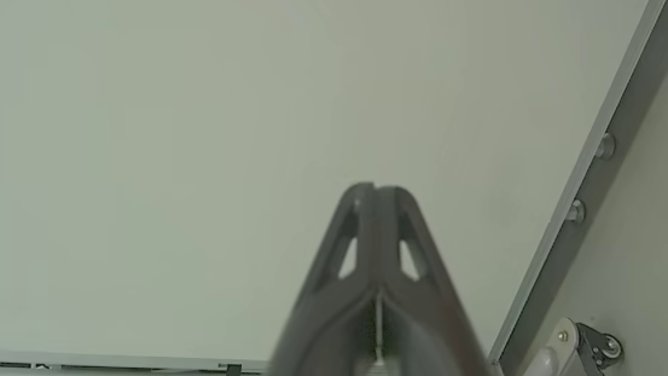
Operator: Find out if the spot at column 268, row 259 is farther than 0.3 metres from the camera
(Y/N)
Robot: Y
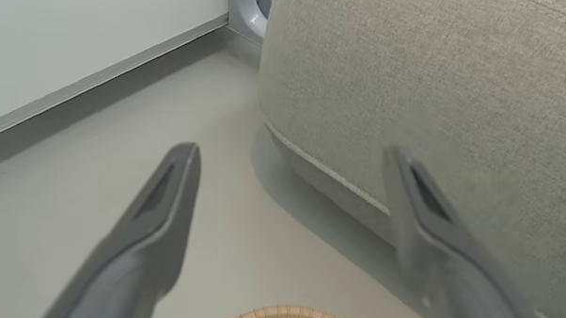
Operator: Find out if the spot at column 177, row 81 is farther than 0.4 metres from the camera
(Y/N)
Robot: Y
